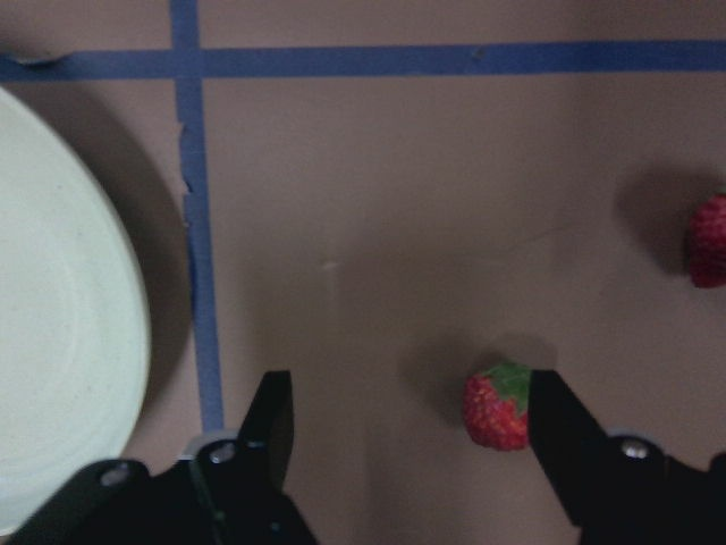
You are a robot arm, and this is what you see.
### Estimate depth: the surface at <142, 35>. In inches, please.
Approximately 7.1in.

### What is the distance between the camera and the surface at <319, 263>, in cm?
Depth: 20.2cm.

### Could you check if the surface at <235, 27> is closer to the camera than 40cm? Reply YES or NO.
YES

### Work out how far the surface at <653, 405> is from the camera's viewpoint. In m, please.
Close to 0.214m.

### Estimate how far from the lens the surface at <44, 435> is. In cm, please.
About 22.0cm from the camera.

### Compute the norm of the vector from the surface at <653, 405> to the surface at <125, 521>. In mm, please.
Just about 199mm.

